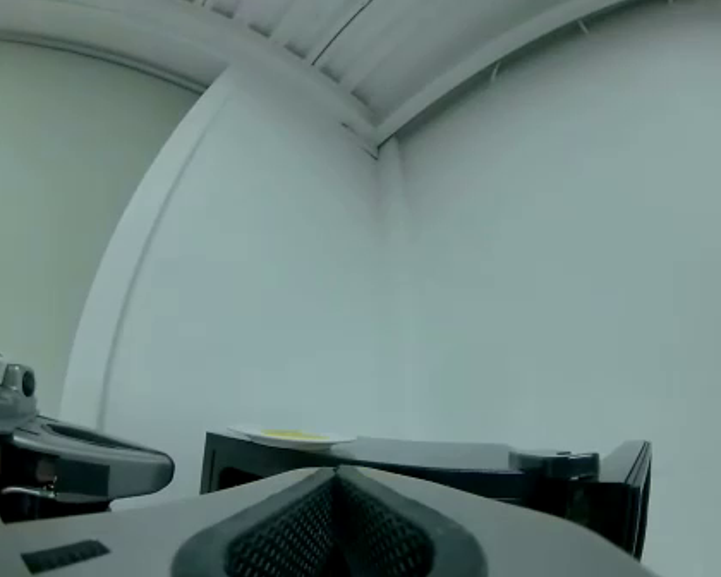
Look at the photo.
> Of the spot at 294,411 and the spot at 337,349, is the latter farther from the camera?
yes
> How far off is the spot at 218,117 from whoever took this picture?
0.904 m
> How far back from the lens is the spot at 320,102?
1.399 m
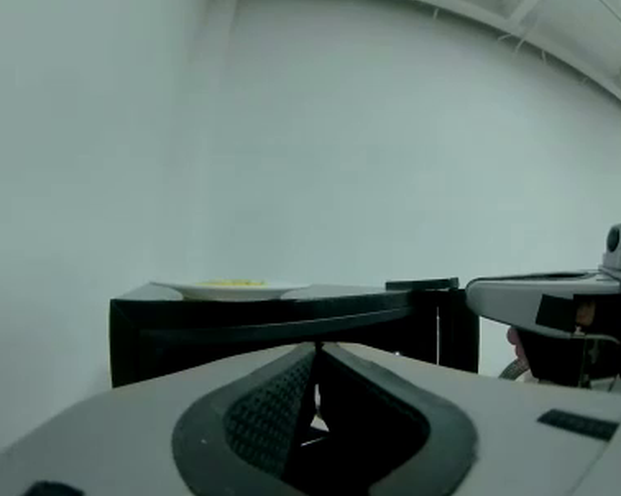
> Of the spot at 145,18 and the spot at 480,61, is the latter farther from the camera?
yes
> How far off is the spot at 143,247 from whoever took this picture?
0.728 m
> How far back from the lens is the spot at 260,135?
0.963 m
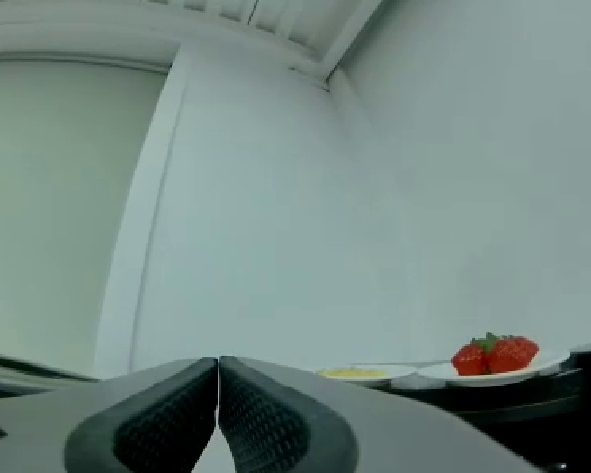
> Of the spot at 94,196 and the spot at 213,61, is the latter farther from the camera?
yes
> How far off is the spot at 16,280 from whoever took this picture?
0.441 m
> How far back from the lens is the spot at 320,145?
1.187 m
